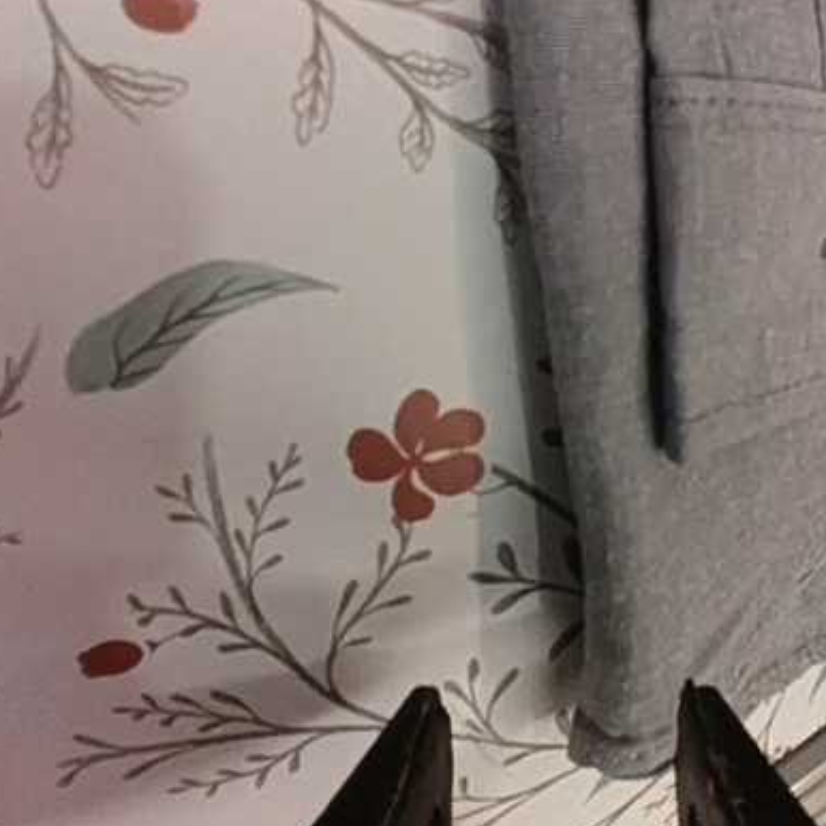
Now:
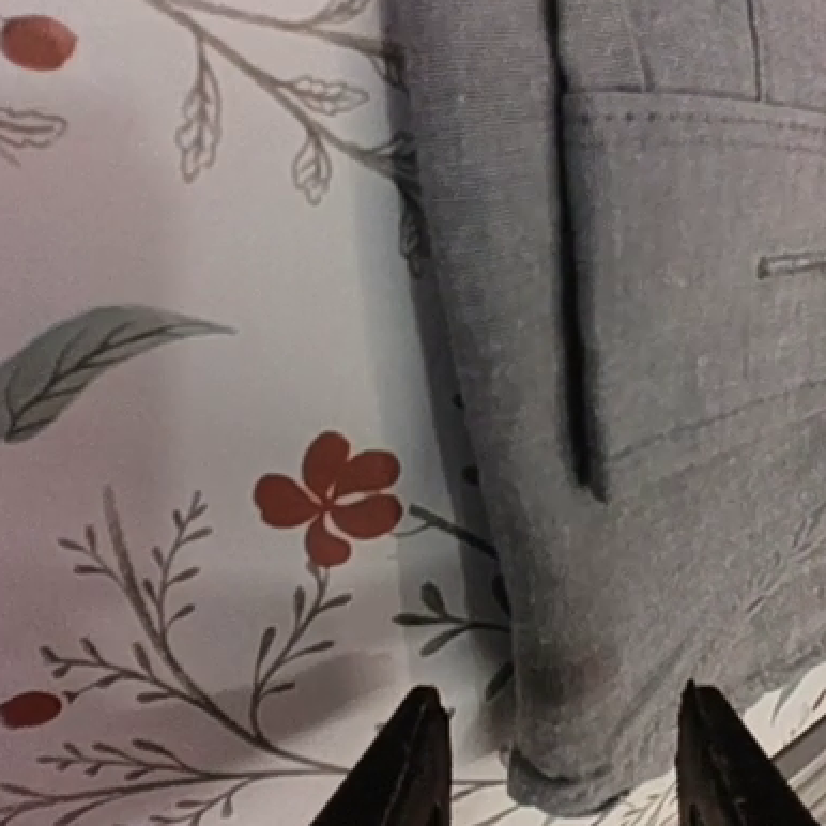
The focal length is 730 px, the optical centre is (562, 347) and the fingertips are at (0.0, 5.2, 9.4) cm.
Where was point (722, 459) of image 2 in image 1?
[781, 431]
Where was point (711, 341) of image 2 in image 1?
[779, 315]
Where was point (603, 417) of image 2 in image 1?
[682, 381]
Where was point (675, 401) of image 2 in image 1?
[745, 370]
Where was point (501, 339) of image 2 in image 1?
[593, 303]
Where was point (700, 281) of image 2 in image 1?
[771, 257]
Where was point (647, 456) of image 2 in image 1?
[719, 421]
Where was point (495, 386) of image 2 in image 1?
[585, 347]
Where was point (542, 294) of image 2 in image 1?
[630, 263]
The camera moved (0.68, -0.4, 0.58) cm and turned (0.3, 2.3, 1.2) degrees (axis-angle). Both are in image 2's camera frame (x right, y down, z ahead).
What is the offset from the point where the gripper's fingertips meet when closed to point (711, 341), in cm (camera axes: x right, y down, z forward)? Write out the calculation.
Match in image 1: (779, 315)
Lens distortion: too large to triangulate
Estimated depth ≈ 10.0 cm
Right of the camera = (x − centre x) × depth ÷ focal length = (711 − 562) × 10.0 ÷ 730 = 2.0 cm
Down from the camera = (y − centre y) × depth ÷ focal length = (341 − 347) × 10.0 ÷ 730 = -0.1 cm
From the fingertips = (right, down, depth) − fingertips = (2.0, -0.1, 10.0) − (0.0, 5.2, 9.4) = (2.0, -5.3, 0.6) cm
Between the fingers? no
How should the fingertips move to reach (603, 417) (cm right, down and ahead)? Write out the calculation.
Match in image 1: (682, 381)
Lens distortion: small
Corrected for the turn = (682, 381) rotated by (-0.3, -2.3, -1.2) degrees = (653, 382)
Disparity in x = 653 − 603 = 50 px
Pixels from centre = 653 − 562 = 91 px
Depth = (focal length × move right − pixels from centre × move ahead) ÷ disparity = (730 × 0.68 − 91 × 0.58) ÷ 50 = (496.4 − 52.78) ÷ 50 = 443.62 ÷ 50 = 8.9 cm
Right of the camera = (x − centre x) × depth ÷ focal length = (603 − 562) × 8.9 ÷ 730 = 0.5 cm
Down from the camera = (y − centre y) × depth ÷ focal length = (417 − 347) × 8.9 ÷ 730 = 0.9 cm
From the fingertips = (right, down, depth) − fingertips = (0.5, 0.9, 8.9) − (0.0, 5.2, 9.4) = (0.5, -4.3, -0.5) cm
Between the fingers? no
